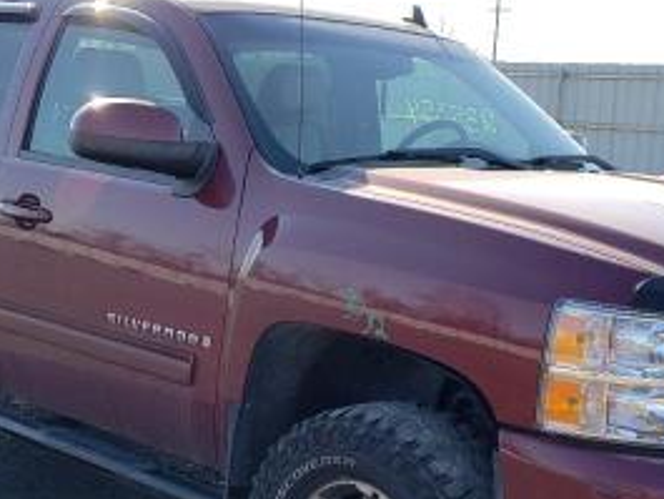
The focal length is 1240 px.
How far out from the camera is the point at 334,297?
10.6 ft

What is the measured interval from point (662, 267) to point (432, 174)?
0.97m

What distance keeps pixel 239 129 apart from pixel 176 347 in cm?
67

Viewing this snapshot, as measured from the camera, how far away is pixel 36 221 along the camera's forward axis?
163 inches

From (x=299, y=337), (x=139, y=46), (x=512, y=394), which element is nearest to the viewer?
(x=512, y=394)

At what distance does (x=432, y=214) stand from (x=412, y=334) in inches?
12.4

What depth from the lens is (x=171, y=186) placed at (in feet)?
12.3

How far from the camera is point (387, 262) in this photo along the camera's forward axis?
315 cm

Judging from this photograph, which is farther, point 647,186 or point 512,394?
point 647,186

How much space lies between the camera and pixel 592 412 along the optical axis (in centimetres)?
280

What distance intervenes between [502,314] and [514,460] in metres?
0.34

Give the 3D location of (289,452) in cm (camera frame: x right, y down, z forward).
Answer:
(-12, 55, 333)

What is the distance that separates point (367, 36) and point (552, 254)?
1793mm

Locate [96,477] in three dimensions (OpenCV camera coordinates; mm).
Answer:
(-1009, 974, 5222)

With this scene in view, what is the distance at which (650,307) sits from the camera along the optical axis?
2.76m

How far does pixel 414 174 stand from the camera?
362 cm

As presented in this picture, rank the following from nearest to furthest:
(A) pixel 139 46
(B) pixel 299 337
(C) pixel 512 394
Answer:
1. (C) pixel 512 394
2. (B) pixel 299 337
3. (A) pixel 139 46

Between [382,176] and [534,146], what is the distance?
106cm

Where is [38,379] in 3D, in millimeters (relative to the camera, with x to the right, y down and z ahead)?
(-1019, 451, 4257)

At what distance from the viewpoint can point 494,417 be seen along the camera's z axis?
9.68 ft

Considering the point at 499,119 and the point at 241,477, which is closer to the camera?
the point at 241,477

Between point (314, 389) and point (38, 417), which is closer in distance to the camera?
point (314, 389)

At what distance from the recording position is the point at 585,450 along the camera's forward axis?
9.19 ft
